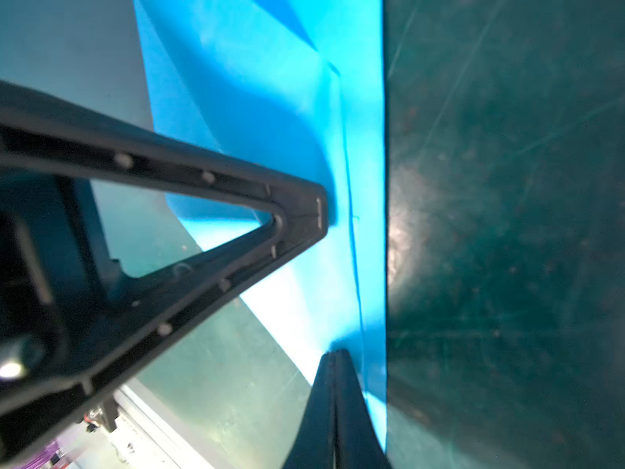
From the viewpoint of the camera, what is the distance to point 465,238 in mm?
63

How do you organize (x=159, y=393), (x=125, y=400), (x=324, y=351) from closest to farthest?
1. (x=324, y=351)
2. (x=159, y=393)
3. (x=125, y=400)

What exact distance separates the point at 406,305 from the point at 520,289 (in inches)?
1.13

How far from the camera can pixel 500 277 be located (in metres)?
0.06

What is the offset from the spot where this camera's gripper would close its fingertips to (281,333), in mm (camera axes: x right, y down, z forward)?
(-17, -8, 14)

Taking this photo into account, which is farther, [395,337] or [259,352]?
[259,352]

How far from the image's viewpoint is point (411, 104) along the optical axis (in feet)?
0.20

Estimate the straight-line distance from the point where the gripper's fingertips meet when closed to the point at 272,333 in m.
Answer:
0.03

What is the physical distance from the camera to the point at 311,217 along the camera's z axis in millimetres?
72

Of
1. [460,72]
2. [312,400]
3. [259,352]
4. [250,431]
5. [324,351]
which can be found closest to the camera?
[460,72]

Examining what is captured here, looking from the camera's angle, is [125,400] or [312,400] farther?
[125,400]

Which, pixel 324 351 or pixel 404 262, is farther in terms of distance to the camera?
pixel 324 351

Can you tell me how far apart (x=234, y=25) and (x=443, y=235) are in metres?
0.08

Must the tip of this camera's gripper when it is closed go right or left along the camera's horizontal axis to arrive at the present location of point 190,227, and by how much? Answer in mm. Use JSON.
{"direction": "left", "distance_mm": 59}

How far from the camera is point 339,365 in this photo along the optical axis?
8.5cm

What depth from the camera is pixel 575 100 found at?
4.5 cm

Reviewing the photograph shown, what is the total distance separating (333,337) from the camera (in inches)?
3.75

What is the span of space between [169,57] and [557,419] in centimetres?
15.7

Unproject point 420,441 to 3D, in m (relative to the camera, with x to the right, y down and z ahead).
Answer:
(0.037, 0.066, 0.091)

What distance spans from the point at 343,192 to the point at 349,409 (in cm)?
5.4

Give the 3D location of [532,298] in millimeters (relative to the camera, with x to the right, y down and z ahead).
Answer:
(52, 14, 59)

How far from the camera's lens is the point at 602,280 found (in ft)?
0.17

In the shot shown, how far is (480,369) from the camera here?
72 mm

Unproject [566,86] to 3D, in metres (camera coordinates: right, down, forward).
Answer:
(0.048, -0.026, 0.045)

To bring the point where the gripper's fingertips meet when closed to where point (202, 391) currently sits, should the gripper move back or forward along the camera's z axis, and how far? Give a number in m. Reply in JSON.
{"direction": "forward", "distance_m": 0.074}

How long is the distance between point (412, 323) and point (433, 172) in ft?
0.14

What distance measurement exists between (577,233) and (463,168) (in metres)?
0.03
